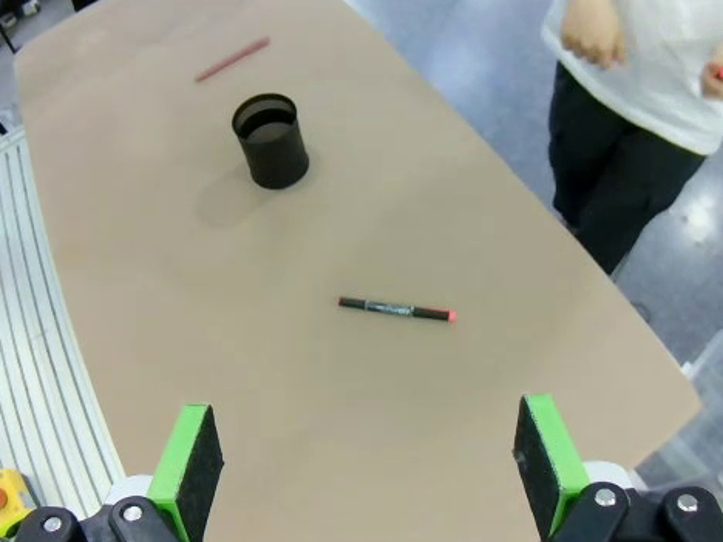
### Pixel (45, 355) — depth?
About 79.5 cm.

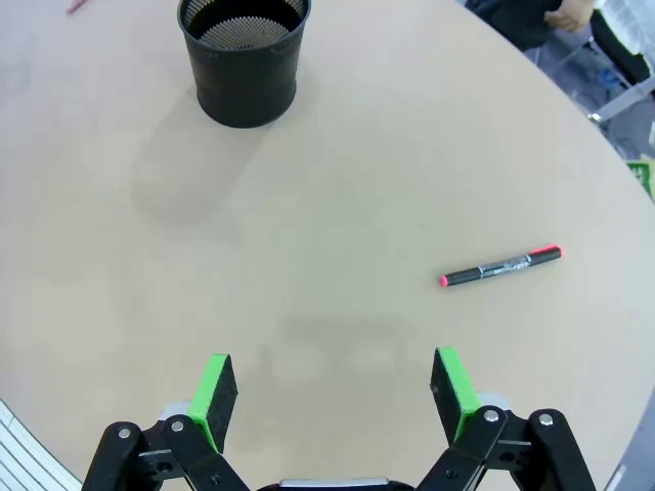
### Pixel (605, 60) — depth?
About 161.6 cm.

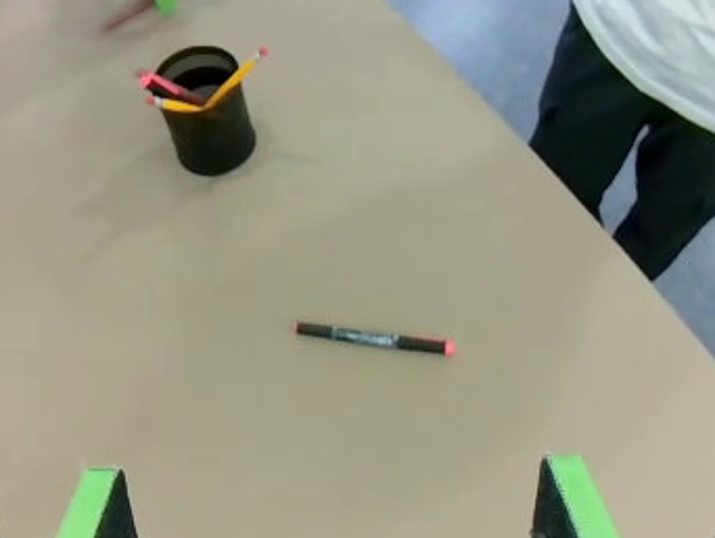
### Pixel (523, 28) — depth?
About 205.8 cm.

